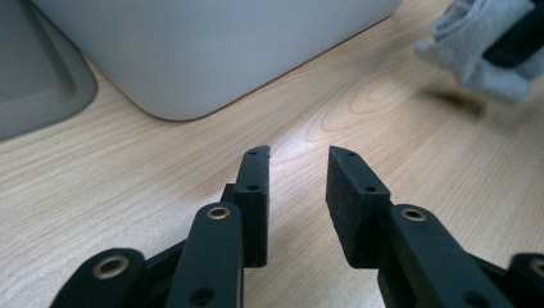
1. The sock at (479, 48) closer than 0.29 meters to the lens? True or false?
true
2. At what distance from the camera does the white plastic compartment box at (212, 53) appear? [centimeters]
Roughly 12.9 centimeters.
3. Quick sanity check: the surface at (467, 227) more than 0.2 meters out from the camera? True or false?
false
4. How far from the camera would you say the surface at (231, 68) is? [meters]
Somewhere near 0.147 meters.
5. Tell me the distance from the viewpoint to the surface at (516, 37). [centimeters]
Roughly 17.0 centimeters.
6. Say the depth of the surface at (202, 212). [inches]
The surface at (202, 212) sits about 2.7 inches away.
